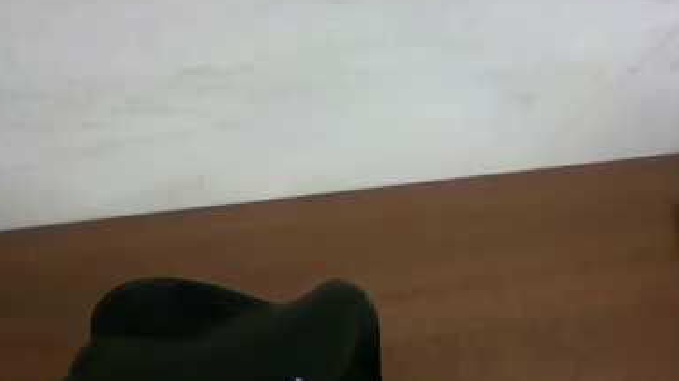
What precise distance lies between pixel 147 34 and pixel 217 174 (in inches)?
5.61

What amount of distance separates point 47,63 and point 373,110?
23.7cm

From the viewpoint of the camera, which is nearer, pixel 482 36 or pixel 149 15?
pixel 149 15

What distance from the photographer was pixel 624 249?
0.545 m

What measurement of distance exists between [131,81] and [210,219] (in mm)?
152

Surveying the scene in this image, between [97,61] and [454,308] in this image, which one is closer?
[97,61]

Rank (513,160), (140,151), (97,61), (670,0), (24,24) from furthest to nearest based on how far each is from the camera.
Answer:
(513,160) → (670,0) → (140,151) → (97,61) → (24,24)

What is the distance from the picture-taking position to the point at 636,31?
0.479m

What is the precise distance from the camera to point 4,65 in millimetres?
341

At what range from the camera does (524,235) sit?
0.537 metres

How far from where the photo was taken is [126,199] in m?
0.462

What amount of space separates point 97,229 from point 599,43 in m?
0.423

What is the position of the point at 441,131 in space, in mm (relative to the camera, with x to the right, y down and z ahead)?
(83, -49, 509)

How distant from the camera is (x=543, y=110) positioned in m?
0.524

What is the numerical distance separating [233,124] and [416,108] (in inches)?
5.73

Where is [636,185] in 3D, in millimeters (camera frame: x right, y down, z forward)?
(286, -3, 602)

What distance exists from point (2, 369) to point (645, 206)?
1.886 feet

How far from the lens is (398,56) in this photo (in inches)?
16.89

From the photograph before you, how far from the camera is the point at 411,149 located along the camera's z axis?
1.690 ft

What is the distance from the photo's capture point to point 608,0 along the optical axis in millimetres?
445

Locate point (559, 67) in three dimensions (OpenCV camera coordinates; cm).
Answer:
(17.0, -9.5, 48.7)

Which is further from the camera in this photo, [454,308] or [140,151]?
[454,308]

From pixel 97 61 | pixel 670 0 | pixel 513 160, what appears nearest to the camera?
pixel 97 61
